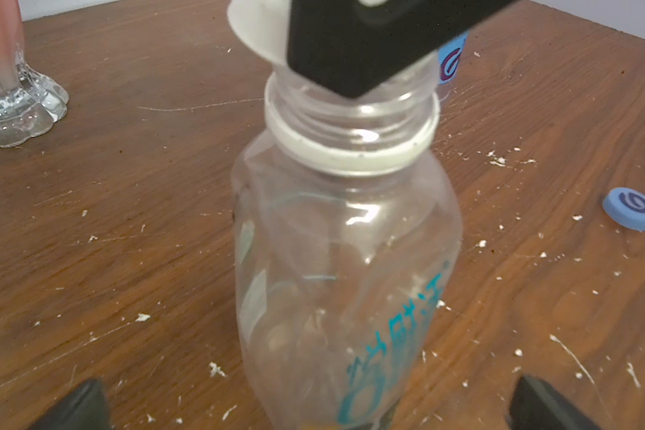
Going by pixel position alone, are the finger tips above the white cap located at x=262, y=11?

no

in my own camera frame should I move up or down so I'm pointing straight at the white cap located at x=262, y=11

up

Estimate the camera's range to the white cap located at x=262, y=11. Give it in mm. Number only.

76

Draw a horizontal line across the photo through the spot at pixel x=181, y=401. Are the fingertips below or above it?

above

